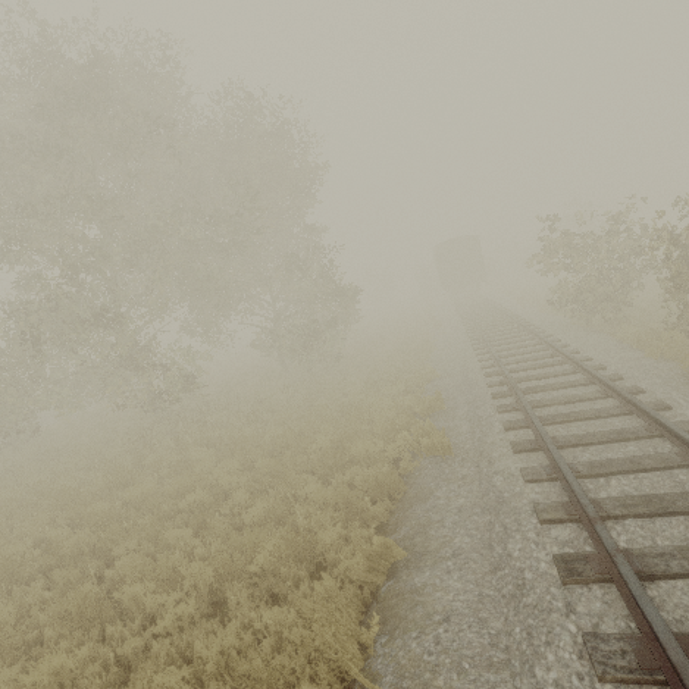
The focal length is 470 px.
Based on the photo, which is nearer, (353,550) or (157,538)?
(353,550)

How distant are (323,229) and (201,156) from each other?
23.8 feet

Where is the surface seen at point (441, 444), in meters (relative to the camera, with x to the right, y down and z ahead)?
(1.64, 1.72, 8.15)

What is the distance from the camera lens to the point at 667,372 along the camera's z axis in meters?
10.2

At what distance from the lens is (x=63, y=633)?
18.3ft

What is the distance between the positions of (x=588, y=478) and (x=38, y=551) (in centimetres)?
912

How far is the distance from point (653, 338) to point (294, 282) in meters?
12.9

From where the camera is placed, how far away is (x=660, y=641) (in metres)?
3.25

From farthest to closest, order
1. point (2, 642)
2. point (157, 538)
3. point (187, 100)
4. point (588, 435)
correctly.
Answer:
point (187, 100) → point (157, 538) → point (588, 435) → point (2, 642)

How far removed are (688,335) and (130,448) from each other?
15.6 metres

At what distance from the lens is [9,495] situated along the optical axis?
11.2 metres

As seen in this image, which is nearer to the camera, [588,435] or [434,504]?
[434,504]

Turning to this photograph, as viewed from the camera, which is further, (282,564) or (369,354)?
(369,354)

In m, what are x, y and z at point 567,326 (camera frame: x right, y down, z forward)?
(8.10, -0.62, 17.83)

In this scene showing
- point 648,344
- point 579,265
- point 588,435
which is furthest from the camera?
point 579,265

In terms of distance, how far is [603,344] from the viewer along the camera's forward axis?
45.5 ft

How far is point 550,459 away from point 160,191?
1818 cm

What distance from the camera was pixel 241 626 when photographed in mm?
5308

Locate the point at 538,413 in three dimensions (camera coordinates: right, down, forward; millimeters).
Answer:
(3522, 1277, 8844)

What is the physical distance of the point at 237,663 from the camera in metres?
4.55

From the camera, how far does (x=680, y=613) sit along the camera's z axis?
3739 millimetres

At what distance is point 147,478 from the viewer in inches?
430
